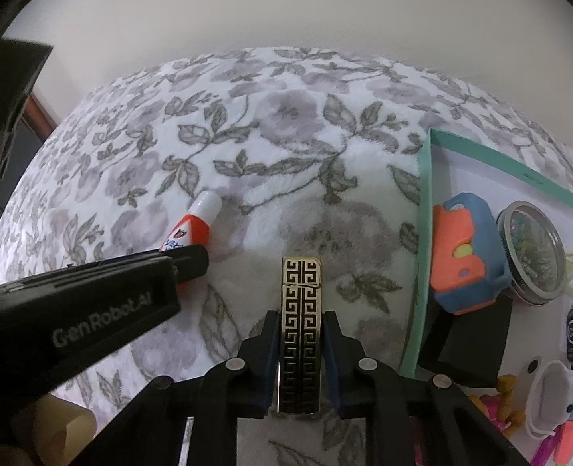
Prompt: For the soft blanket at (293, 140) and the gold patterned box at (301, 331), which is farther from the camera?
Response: The soft blanket

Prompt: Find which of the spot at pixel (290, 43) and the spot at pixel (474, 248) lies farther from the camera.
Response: The spot at pixel (290, 43)

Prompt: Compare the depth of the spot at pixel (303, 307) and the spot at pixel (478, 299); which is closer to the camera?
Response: The spot at pixel (478, 299)

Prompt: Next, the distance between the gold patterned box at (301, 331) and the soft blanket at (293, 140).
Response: Around 150 mm

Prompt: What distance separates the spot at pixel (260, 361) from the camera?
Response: Around 81 mm

